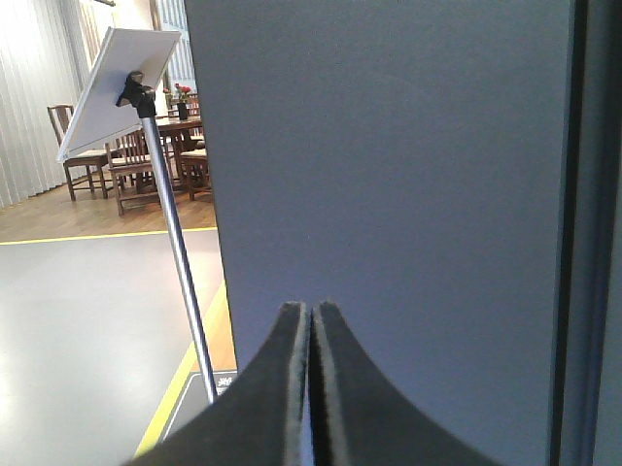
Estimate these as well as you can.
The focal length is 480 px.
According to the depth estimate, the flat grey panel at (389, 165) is 52cm from the camera.
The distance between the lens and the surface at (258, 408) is 7cm.
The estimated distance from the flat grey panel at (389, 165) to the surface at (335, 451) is 47cm.
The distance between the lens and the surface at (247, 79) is 50cm.
